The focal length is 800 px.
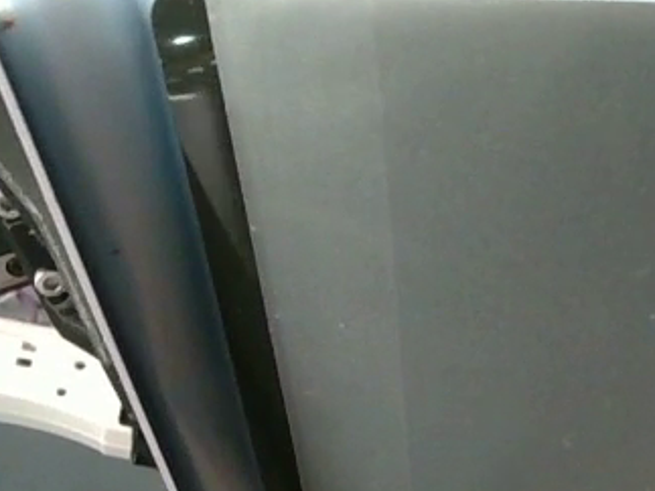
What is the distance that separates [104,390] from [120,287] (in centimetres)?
39.5

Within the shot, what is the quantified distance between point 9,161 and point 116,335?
0.241 ft

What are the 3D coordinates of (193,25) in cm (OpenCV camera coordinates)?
(-1.1, -1.8, 7.0)

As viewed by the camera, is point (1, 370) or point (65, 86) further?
point (1, 370)

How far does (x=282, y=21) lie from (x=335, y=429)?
0.046 m

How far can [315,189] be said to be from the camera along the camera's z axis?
0.073 metres

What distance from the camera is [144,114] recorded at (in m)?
0.075

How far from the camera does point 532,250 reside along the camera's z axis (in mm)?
68

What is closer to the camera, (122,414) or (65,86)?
(65,86)

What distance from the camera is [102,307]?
0.265ft

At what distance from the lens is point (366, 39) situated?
6.4 centimetres

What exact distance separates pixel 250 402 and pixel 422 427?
2.2 cm

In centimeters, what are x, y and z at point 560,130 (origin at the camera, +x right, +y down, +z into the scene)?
(1.8, -0.9, 6.1)

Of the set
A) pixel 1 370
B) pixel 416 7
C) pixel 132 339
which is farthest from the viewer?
pixel 1 370

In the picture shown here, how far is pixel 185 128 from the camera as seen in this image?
7.6 cm

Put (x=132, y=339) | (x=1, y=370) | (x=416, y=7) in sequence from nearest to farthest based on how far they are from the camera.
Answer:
(x=416, y=7)
(x=132, y=339)
(x=1, y=370)

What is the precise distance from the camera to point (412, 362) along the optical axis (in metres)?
0.080

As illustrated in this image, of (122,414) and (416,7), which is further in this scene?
(122,414)

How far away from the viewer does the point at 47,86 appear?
7.0 centimetres

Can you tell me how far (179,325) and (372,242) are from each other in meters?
0.024

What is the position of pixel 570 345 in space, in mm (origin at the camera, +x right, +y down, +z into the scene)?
(22, 9, 71)

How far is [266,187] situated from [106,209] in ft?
0.049

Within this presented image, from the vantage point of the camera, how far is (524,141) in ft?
0.206
